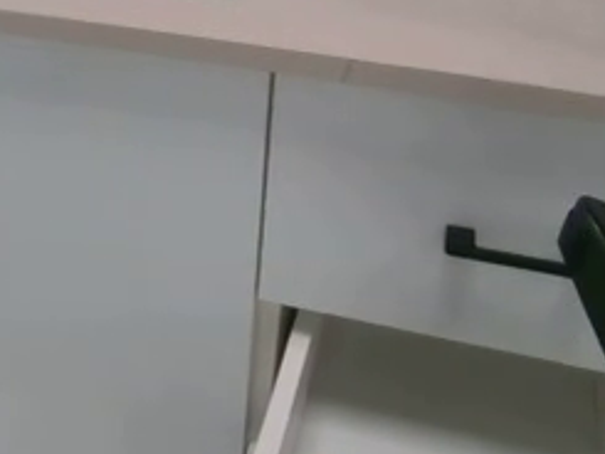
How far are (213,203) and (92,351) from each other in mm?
229

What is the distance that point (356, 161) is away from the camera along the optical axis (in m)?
0.577

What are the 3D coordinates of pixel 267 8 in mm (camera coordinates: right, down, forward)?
(-26, -150, 567)

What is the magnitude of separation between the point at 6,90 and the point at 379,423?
1.548 ft

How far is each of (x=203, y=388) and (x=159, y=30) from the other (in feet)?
1.180

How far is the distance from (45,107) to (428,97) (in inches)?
10.90

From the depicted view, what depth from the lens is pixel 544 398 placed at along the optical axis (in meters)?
0.850

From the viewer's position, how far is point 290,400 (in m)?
0.645

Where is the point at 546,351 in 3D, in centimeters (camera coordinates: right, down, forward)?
(18.8, 9.8, 65.1)

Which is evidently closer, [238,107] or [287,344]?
[238,107]

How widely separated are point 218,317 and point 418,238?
0.191 m

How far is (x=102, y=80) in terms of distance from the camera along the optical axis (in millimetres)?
570

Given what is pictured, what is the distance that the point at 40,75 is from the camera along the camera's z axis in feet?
1.889

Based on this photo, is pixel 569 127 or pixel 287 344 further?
pixel 287 344

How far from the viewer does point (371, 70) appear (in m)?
0.517

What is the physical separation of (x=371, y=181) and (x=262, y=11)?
0.460ft

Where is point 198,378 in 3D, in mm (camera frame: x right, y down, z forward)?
(-99, 142, 742)

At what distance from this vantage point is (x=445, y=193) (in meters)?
0.581

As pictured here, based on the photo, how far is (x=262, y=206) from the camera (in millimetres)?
615

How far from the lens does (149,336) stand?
72.3 cm
